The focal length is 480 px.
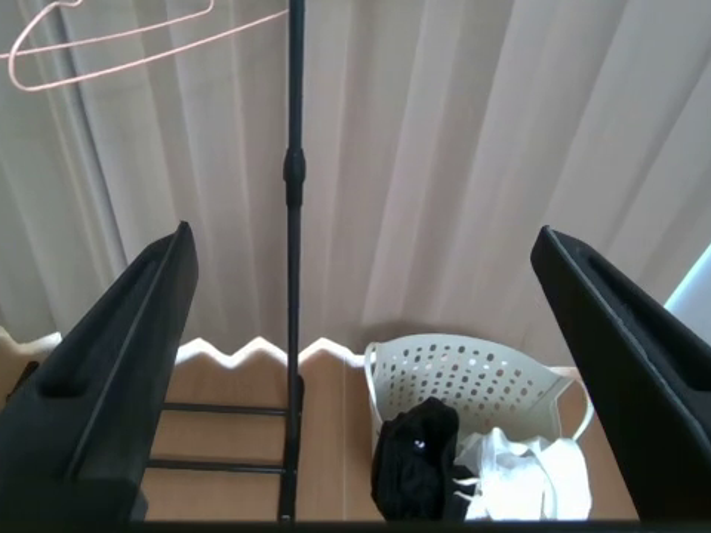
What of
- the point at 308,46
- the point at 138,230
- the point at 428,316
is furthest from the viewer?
the point at 428,316

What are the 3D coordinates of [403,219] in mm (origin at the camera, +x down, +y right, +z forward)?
(-109, 112, 1133)

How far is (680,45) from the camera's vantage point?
0.88 m

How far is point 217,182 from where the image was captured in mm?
1045

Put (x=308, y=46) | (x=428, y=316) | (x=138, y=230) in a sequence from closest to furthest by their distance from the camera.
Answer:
(x=308, y=46)
(x=138, y=230)
(x=428, y=316)

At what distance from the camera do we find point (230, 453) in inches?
47.79

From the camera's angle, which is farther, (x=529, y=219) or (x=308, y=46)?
(x=529, y=219)

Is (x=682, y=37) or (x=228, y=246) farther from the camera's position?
(x=228, y=246)

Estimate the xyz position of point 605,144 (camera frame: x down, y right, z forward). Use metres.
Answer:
(-0.253, 0.516, 1.014)

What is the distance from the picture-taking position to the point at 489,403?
4.110 feet

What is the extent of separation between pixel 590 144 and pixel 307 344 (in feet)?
2.94

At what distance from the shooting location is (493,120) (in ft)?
3.16

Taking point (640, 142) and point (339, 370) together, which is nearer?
point (640, 142)

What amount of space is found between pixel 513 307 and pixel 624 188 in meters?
0.42

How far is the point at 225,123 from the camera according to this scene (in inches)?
37.80

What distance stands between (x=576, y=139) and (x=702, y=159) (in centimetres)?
28.9

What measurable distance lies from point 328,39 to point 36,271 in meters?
0.89

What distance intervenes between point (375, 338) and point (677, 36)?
97.9 centimetres

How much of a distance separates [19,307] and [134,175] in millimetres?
607

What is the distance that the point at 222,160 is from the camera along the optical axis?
101.5 centimetres

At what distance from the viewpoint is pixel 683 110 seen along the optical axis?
0.97m

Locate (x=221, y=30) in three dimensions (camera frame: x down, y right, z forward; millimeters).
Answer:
(-418, -237, 834)

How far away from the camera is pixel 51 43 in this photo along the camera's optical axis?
813 millimetres
